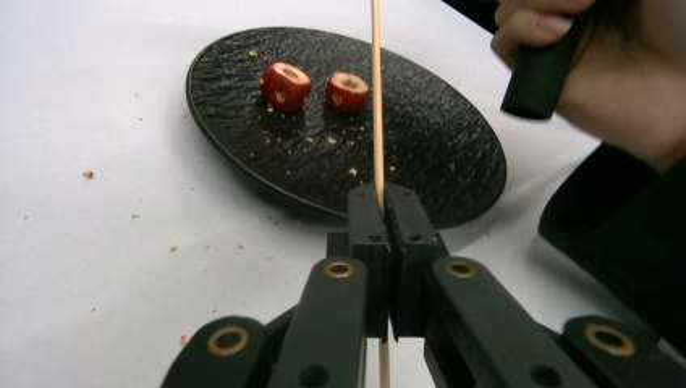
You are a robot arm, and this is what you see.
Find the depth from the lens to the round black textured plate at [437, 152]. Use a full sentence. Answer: The camera sees the round black textured plate at [437, 152] at a depth of 9.3 in.
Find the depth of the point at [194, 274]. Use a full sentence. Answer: The camera sees the point at [194, 274] at a depth of 5.6 in.
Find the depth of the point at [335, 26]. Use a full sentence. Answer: The camera sees the point at [335, 26] at a depth of 14.7 in.
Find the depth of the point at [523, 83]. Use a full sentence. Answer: The camera sees the point at [523, 83] at a depth of 6.4 in.
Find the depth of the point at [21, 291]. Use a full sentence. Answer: The camera sees the point at [21, 291] at a depth of 4.7 in.
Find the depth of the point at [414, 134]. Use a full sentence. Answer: The camera sees the point at [414, 134] at a depth of 9.8 in.
